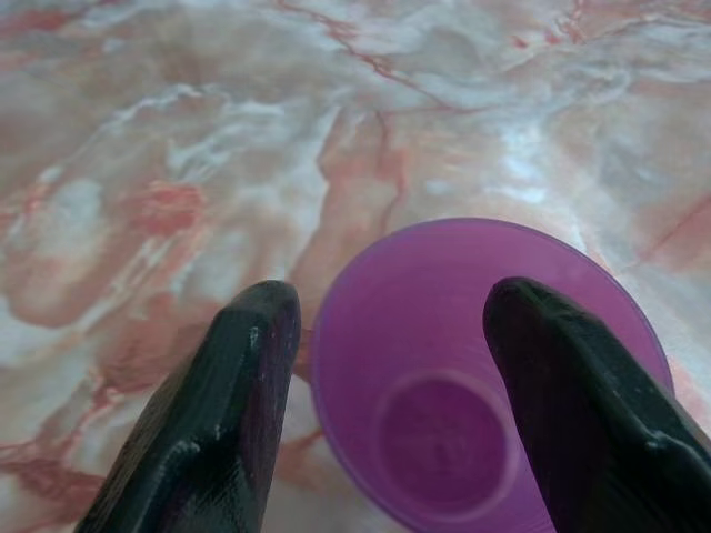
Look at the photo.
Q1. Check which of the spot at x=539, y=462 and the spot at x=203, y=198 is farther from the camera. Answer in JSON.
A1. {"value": "spot at x=203, y=198"}

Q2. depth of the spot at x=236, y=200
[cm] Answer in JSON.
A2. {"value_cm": 23.7}

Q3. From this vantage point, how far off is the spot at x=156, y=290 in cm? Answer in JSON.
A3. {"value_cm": 20.6}

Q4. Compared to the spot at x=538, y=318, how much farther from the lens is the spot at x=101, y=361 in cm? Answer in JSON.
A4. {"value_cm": 10.7}

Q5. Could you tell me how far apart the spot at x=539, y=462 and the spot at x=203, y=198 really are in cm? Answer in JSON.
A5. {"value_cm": 20.9}

